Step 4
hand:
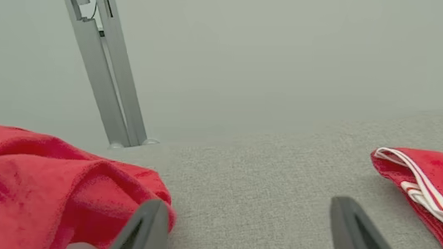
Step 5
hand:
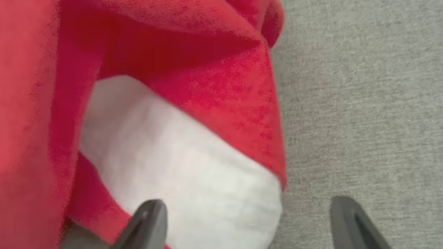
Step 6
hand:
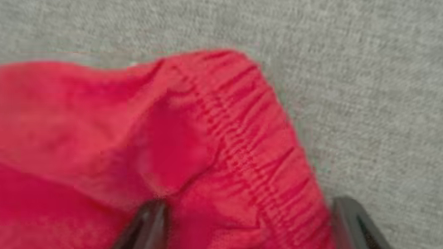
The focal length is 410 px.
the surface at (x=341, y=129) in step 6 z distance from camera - 105 mm.
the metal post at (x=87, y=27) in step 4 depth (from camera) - 719 mm.
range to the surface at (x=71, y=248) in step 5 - 165 mm.
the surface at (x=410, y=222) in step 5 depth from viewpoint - 141 mm.
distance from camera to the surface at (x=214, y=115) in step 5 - 121 mm.
